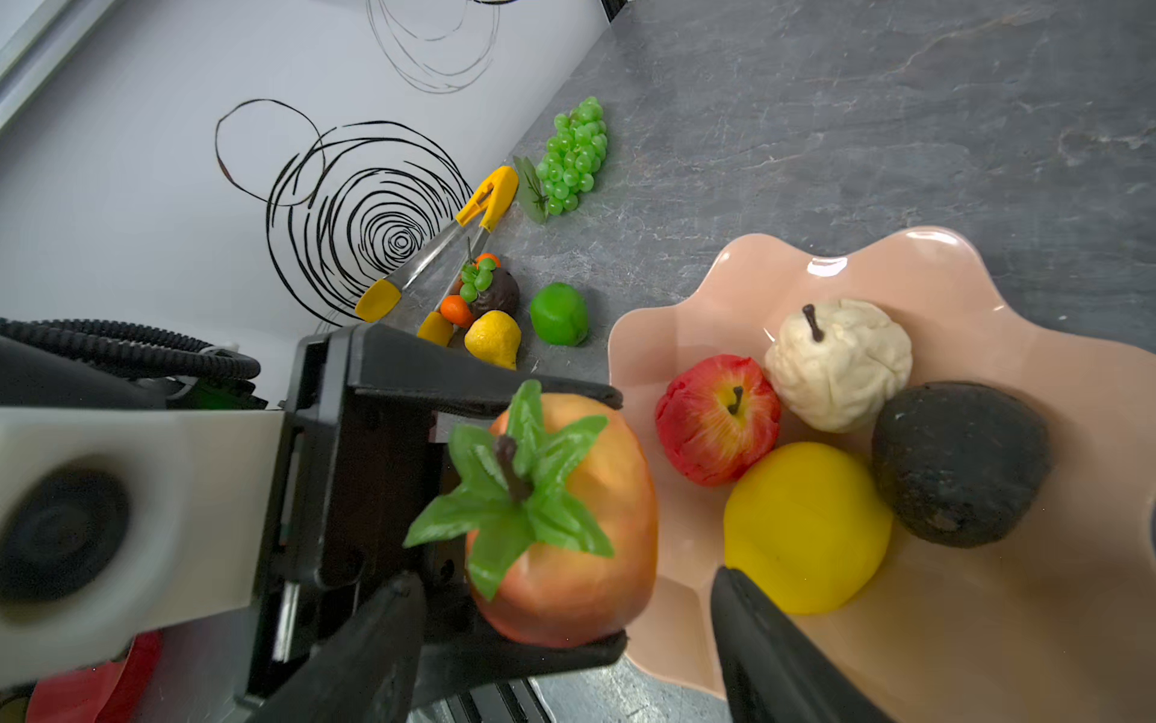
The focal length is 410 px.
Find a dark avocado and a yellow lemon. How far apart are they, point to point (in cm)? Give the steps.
Dark avocado: at (961, 450), depth ≈ 15.3 cm
Yellow lemon: at (808, 516), depth ≈ 18.5 cm
Difference across the image ≈ 5.2 cm
Depth difference = 18.5 − 15.3 = 3.2 cm
Total distance = √(difference across the image² + depth difference²) = √(5.2² + 3.2²) = 6.1 cm
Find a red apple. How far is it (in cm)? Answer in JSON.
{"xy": [716, 415], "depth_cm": 21.3}
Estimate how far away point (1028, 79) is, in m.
0.285
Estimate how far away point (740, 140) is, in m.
0.401
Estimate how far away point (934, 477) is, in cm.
15.1
